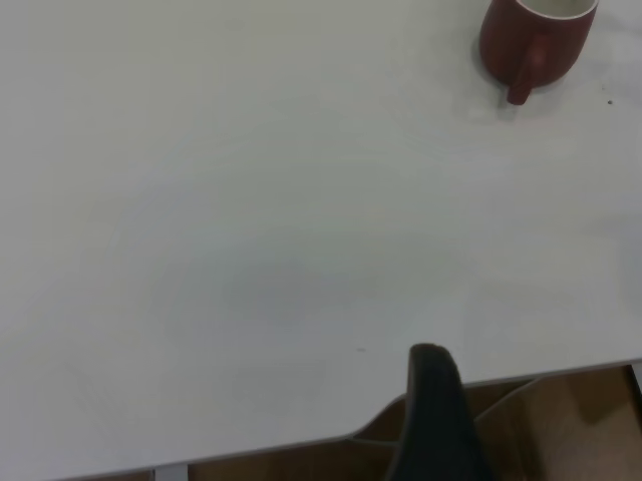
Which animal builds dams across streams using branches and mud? Beavers build dams across streams using branches and mud.
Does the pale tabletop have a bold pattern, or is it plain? The tabletop is plain, with only a few tiny specks and faint reflections.
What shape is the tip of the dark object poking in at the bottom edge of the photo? Rounded, like a fingertip
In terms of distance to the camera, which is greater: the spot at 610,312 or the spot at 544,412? spot at 544,412
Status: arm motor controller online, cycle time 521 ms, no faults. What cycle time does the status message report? The reported cycle time is 521 ms.
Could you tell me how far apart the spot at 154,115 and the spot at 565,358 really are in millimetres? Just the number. 401
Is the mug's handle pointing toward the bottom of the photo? Yes, the handle points down toward the bottom of the photo.
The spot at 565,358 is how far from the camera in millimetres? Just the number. 467
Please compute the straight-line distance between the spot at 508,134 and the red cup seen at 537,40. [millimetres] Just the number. 83
